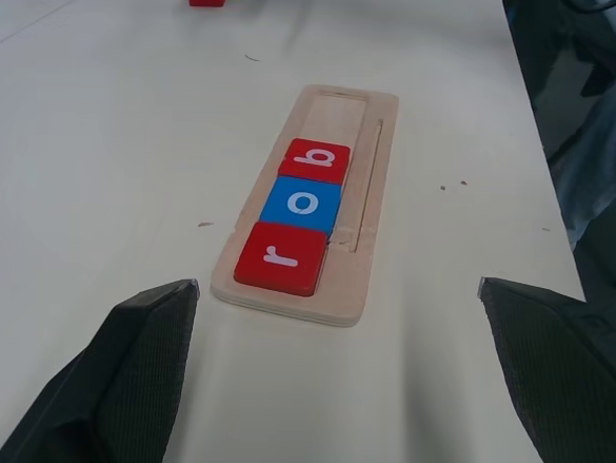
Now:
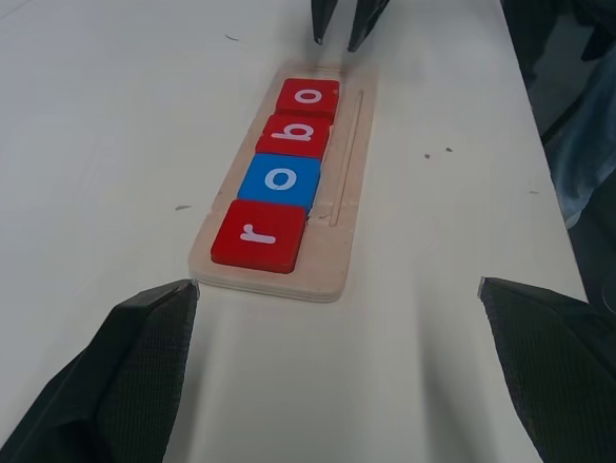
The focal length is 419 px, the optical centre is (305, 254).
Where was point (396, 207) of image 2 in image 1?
[412, 236]
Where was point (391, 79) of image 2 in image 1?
[407, 110]
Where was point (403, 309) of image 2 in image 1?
[419, 338]
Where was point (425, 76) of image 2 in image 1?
[441, 108]
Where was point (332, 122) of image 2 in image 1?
[352, 150]
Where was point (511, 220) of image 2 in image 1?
[523, 255]
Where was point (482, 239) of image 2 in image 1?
[496, 273]
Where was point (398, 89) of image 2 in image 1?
[414, 119]
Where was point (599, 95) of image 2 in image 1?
[598, 131]
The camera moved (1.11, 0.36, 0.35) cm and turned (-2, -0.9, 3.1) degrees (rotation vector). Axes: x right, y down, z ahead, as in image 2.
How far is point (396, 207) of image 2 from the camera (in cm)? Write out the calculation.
Match in image 1: (412, 236)
Lens distortion: small
Without the rotation = (412, 236) rotated by (2, 0.9, -3.1) degrees = (418, 215)
Parallax in x = 418 - 396 = 22 px
Pixels from centre = 418 - 305 = 113 px
Depth = (focal length * move right - pixels from centre * move ahead) / parallax = (419 * 1.11 - 113 * 0.35) / 22 = (465.09 - 39.55) / 22 = 425.54 / 22 = 19.3 cm
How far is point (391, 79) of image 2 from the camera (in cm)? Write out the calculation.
Match in image 1: (407, 110)
Lens distortion: small
Without the rotation = (407, 110) rotated by (2, 0.9, -3.1) degrees = (407, 87)
Parallax in x = 407 - 391 = 16 px
Pixels from centre = 407 - 305 = 102 px
Depth = (focal length * move right - pixels from centre * move ahead) / parallax = (419 * 1.11 - 102 * 0.35) / 16 = (465.09 - 35.7) / 16 = 429.39 / 16 = 26.8 cm
